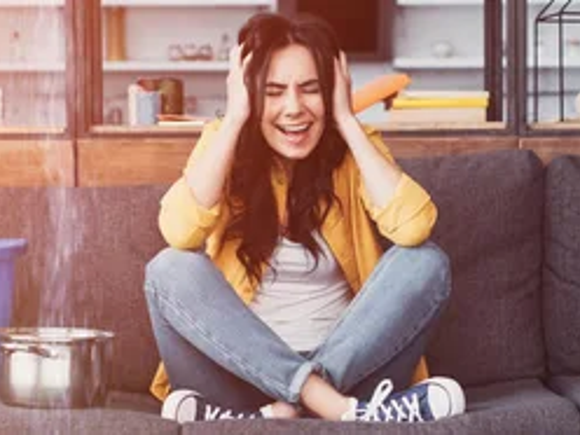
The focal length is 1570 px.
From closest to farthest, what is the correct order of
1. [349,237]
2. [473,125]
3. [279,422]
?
[279,422], [349,237], [473,125]

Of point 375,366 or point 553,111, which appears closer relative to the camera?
point 375,366

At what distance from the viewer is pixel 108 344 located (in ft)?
8.40

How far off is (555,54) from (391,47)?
948mm

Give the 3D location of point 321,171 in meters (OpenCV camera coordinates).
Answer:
(0.05, -0.08, 2.71)

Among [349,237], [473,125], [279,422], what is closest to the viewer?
[279,422]

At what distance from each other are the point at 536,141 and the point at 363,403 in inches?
38.6

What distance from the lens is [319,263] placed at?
8.78ft

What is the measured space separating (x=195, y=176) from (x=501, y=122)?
88 cm

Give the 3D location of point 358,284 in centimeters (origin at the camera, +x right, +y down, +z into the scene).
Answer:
(12, 12, 272)

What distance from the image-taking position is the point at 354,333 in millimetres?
2449

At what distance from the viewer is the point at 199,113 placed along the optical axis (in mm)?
6968

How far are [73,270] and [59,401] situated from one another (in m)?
0.49

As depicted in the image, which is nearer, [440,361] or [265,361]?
[265,361]

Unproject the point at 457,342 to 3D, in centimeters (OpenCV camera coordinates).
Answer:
(30, 23, 286)

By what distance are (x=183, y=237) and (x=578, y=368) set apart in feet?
2.66

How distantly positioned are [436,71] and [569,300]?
4151mm

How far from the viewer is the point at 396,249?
8.33ft

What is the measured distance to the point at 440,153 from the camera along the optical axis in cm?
319

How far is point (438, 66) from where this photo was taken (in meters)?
6.89

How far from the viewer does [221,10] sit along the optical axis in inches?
276

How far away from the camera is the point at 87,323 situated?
2856 mm
